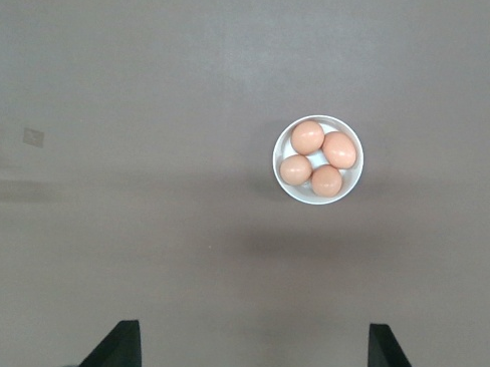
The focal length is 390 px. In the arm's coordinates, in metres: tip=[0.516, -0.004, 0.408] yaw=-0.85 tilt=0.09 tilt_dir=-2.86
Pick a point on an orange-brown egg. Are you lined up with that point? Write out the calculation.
Orange-brown egg: at (339, 150)
Spot straight below the gripper: (283, 180)
Error right in the picture ≈ 0.075 m
Error up in the picture ≈ 0.040 m
Picture right, in the arm's axes = (cos(yaw), sin(yaw)) = (cos(-0.85), sin(-0.85)) = (0.660, -0.751)
Picture up, in the arm's axes = (-sin(yaw), cos(yaw)) = (0.751, 0.660)
Move = error right × picture right + error up × picture up = 0.075 × (0.660, -0.751) + 0.040 × (0.751, 0.660) = (0.080, -0.030) m
Target = tip + move = (0.516, -0.004) + (0.080, -0.030) = (0.596, -0.034) m
Distance to move = √(0.080² + (-0.030)²) = 0.085 m
Lined up (within 0.02 m)? 0.085 ≥ 0.02, so no
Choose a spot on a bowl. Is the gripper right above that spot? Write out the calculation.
Bowl: at (299, 193)
Spot straight below the gripper: (283, 180)
Error right in the picture ≈ 0.022 m
Error up in the picture ≈ -0.018 m
Picture right, in the arm's axes = (cos(yaw), sin(yaw)) = (cos(-0.85), sin(-0.85)) = (0.660, -0.751)
Picture up, in the arm's axes = (-sin(yaw), cos(yaw)) = (0.751, 0.660)
Move = error right × picture right + error up × picture up = 0.022 × (0.660, -0.751) + (-0.018) × (0.751, 0.660) = (0.001, -0.028) m
Target = tip + move = (0.516, -0.004) + (0.001, -0.028) = (0.517, -0.032) m
Distance to move = √(0.001² + (-0.028)²) = 0.028 m
Lined up (within 0.02 m)? 0.028 ≥ 0.02, so no
